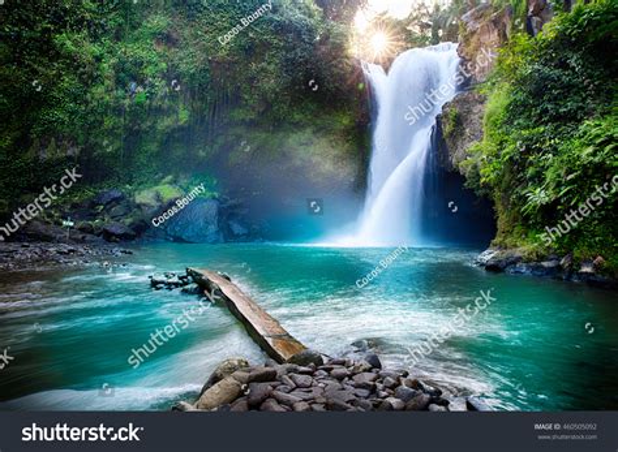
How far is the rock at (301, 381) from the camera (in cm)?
298.8
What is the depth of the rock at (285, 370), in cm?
325.7
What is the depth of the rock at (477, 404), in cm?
280.9
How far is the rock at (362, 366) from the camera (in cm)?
335.7
